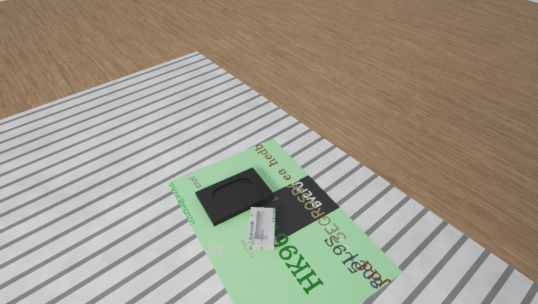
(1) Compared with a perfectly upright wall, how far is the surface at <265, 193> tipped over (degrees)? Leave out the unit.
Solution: 89
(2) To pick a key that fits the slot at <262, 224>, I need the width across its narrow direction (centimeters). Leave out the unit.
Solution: 2
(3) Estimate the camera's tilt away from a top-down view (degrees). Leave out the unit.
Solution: 47
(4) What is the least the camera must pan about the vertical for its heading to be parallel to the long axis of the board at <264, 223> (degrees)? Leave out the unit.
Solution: 2
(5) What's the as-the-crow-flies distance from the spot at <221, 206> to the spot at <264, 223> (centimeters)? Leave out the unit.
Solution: 7
